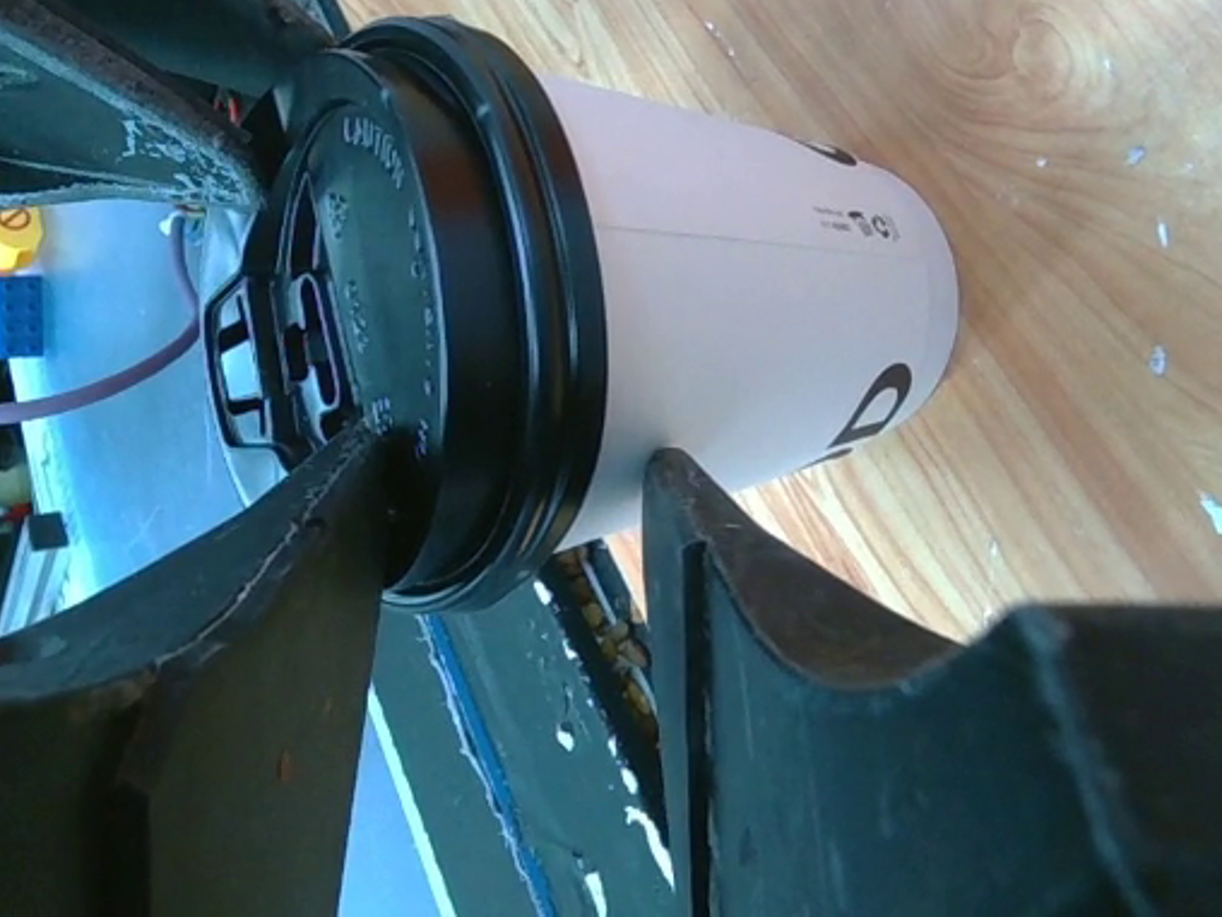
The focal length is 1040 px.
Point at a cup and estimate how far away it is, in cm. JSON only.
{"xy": [580, 277], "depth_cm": 12.2}
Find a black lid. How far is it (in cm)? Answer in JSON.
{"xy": [417, 302], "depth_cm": 12.7}
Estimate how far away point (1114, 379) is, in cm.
17.8
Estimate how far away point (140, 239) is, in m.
0.604
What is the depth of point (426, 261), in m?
0.123
